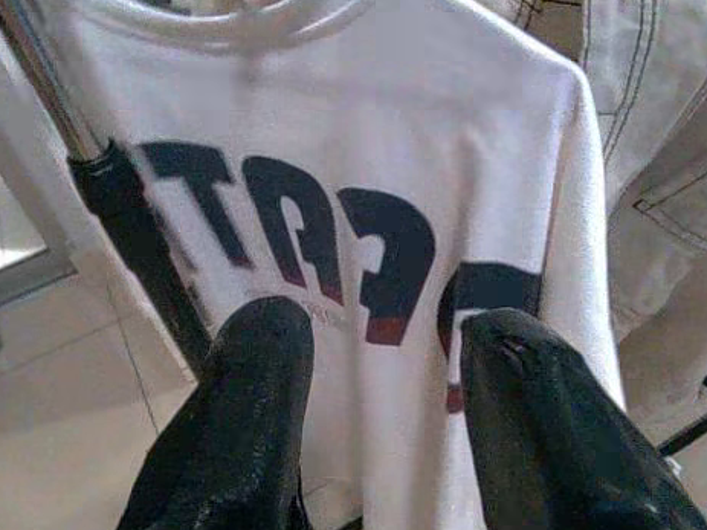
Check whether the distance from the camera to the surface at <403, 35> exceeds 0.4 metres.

no

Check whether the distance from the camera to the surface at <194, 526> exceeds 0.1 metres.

no

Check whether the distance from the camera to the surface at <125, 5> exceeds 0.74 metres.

no

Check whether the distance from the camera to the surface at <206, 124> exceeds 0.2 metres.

yes

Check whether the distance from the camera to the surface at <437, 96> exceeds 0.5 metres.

no

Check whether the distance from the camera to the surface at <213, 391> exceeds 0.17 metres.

no

